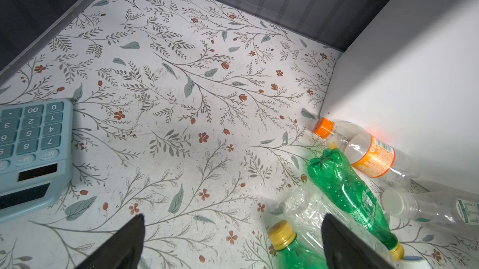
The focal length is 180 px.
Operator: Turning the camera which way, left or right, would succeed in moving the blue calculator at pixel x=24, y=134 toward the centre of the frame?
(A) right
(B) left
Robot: (B) left
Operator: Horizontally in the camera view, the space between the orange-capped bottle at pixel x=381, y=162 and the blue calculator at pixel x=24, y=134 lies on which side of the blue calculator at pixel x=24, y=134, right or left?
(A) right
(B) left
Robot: (A) right
